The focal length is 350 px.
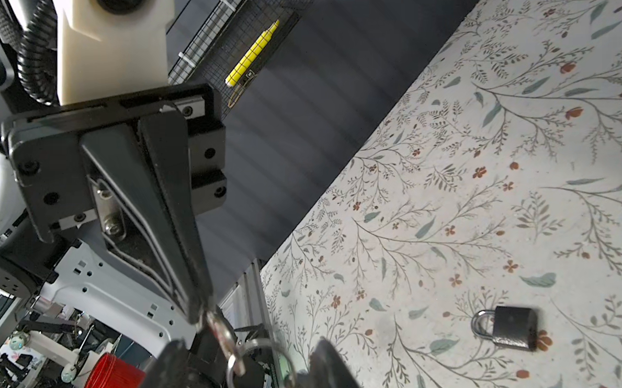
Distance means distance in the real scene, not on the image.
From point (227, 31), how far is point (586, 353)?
627 mm

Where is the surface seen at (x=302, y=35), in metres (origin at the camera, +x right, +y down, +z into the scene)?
(-0.021, -0.300, 0.690)

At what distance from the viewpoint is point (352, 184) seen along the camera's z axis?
2.247ft

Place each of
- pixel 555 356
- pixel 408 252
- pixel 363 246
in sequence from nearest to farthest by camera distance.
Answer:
pixel 555 356
pixel 408 252
pixel 363 246

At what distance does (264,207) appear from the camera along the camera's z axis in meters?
0.790

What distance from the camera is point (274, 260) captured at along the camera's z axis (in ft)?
2.455

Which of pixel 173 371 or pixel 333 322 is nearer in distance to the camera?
pixel 173 371

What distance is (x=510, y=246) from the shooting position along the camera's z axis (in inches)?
15.54

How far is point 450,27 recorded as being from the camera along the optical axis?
0.764 m

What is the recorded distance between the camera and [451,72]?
63.8 cm

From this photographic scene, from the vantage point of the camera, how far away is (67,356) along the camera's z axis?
3.958ft

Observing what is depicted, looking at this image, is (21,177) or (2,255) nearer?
(21,177)

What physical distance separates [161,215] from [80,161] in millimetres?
49

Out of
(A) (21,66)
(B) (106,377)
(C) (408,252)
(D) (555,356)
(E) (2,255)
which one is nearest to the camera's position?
(A) (21,66)

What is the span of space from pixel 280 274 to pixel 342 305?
203 mm

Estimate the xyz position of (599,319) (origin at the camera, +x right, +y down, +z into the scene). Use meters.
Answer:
(0.209, 0.084, 0.314)

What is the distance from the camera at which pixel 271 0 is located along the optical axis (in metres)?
0.636

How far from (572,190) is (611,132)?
0.063 meters

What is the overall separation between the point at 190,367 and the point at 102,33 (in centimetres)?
44.3

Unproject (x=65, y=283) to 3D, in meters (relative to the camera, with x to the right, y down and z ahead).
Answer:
(-0.292, 0.100, 0.386)

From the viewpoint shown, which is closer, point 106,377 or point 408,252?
point 408,252

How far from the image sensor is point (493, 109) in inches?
20.31

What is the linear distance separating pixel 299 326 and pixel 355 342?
0.122m
